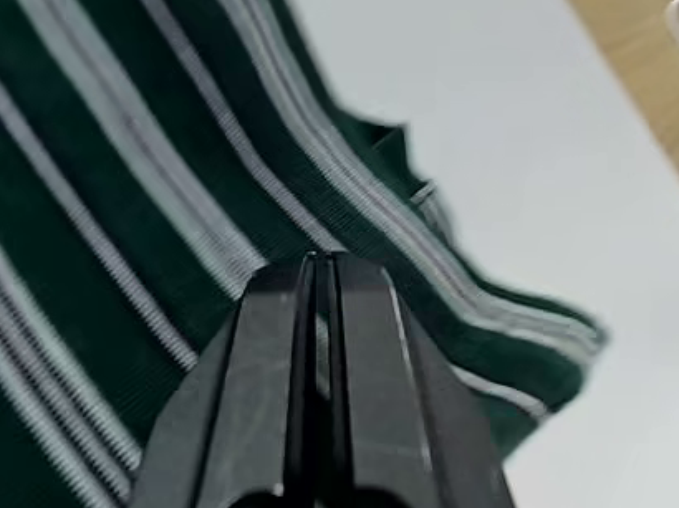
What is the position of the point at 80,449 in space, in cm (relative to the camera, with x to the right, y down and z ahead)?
(-4.2, 3.1, 8.2)

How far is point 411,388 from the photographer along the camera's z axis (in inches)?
2.55

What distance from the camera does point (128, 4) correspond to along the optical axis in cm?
10.6

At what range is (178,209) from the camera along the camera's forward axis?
0.336ft

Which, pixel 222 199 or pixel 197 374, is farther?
pixel 222 199

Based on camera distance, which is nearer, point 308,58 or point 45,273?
point 45,273

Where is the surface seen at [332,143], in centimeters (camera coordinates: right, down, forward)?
(-0.2, -2.8, 12.5)

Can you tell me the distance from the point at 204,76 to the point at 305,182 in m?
0.033

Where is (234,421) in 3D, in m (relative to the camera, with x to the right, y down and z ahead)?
(-0.013, 0.020, 0.062)

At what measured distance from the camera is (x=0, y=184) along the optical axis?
85 mm

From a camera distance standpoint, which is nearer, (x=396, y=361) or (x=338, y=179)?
(x=396, y=361)

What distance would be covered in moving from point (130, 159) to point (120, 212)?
0.012m

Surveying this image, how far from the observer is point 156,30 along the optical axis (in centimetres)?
10.8

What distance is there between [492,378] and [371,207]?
0.173ft

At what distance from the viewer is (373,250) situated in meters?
0.123

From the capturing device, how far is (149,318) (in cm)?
9.3

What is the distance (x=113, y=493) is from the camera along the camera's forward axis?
83 millimetres

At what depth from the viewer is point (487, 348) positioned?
13.0 cm

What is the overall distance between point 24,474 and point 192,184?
0.191 feet

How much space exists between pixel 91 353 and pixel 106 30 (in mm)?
66

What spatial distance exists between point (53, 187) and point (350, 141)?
0.227 ft
